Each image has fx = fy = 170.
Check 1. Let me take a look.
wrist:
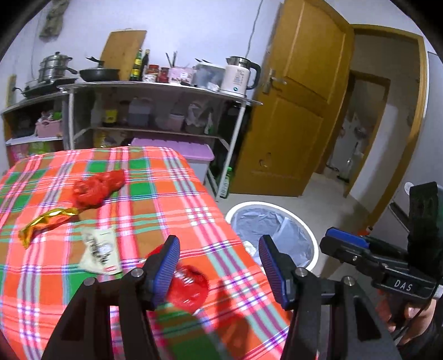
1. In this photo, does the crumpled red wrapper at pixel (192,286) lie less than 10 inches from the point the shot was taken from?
yes
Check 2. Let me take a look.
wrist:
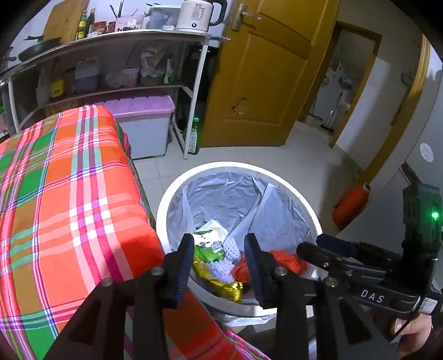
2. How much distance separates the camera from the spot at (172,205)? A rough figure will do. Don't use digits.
nine inches
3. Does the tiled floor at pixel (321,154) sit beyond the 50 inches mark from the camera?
yes
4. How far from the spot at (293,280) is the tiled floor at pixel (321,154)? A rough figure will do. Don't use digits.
seventy-nine inches
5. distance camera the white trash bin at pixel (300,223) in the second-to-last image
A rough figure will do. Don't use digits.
seventeen inches
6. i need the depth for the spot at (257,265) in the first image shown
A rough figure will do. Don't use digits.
nine inches
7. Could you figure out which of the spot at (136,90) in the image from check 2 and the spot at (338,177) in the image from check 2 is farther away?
the spot at (338,177) in the image from check 2
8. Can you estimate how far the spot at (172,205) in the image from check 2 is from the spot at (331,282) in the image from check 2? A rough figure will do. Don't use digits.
eight inches
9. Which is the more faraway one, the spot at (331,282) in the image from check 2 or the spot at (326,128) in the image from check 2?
the spot at (326,128) in the image from check 2
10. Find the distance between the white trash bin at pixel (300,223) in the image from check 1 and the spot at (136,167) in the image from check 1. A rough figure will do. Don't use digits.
eighteen inches
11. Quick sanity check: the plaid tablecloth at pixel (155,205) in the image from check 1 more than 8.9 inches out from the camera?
yes
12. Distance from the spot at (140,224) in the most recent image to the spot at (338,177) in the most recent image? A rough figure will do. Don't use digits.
seventy-one inches
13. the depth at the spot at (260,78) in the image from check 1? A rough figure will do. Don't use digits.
thirty-nine inches
